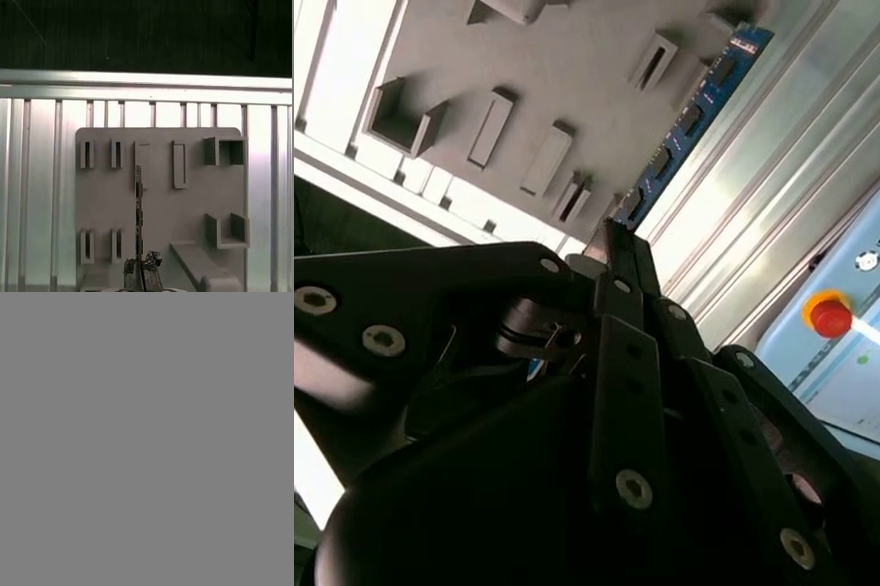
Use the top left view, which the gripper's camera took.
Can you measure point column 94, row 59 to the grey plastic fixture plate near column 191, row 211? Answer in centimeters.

92.6 cm

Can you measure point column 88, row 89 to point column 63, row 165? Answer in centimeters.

10.1 cm

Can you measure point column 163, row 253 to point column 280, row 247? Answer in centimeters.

15.0 cm

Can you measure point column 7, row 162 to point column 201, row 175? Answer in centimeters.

24.2 cm

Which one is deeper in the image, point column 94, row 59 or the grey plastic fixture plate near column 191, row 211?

Point column 94, row 59

